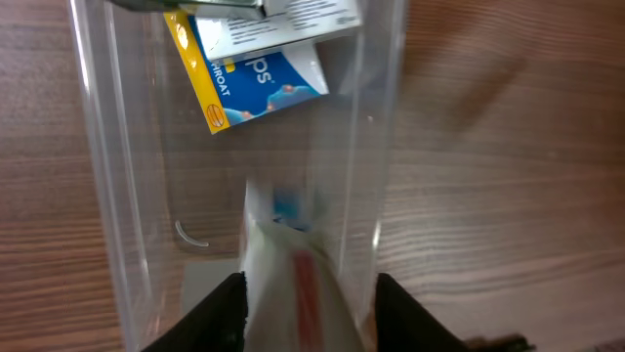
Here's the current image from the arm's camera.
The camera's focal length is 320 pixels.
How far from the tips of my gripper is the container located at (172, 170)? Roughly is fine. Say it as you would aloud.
seventeen centimetres

